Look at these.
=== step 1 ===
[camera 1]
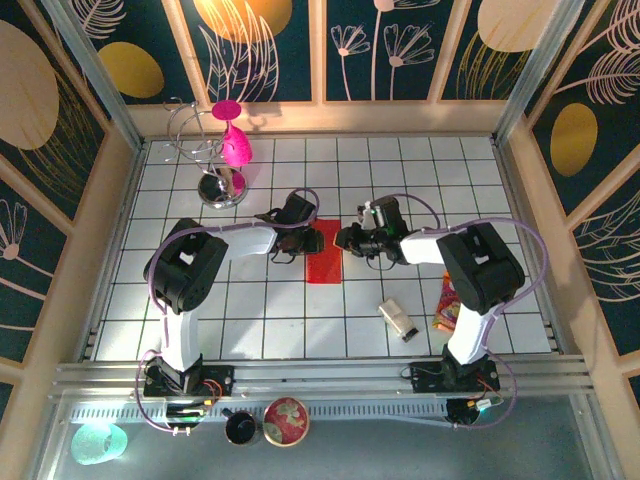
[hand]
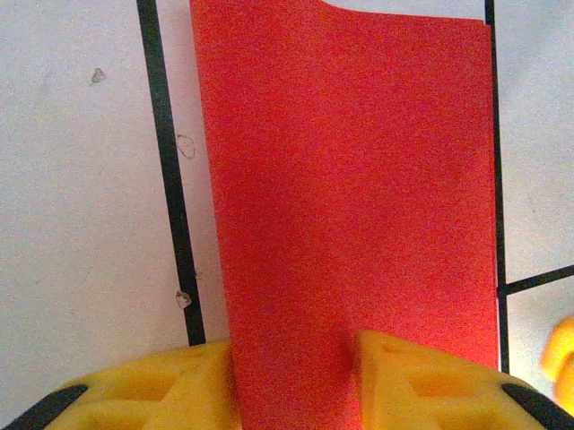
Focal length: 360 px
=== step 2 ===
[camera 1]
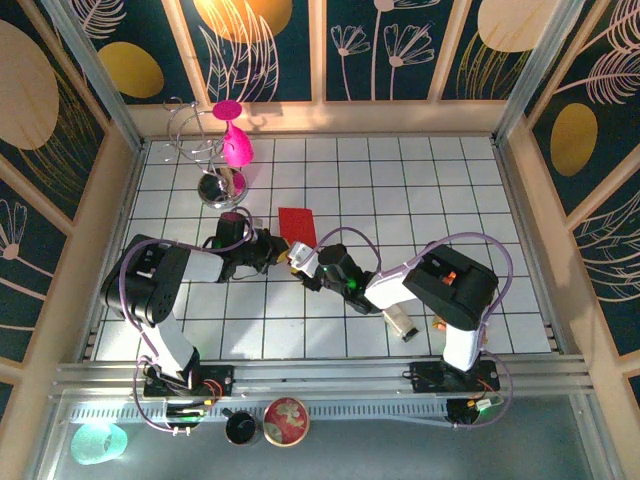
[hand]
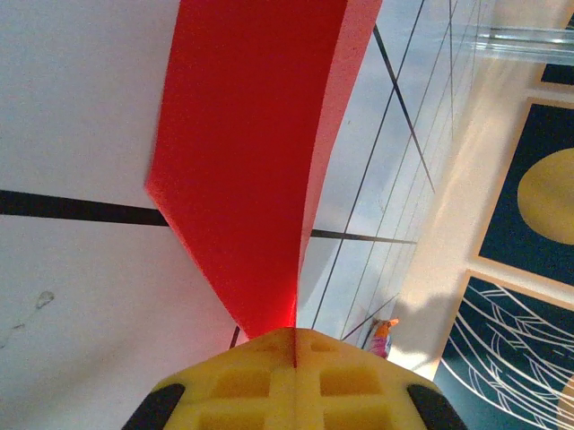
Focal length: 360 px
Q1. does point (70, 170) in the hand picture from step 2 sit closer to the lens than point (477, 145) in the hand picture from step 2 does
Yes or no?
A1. yes

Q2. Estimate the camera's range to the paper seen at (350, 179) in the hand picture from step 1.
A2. about 9.0 cm

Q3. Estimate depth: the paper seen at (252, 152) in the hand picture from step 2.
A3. about 8.2 cm

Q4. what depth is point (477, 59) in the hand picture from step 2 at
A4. about 57.5 cm

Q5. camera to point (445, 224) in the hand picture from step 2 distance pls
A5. about 70.5 cm

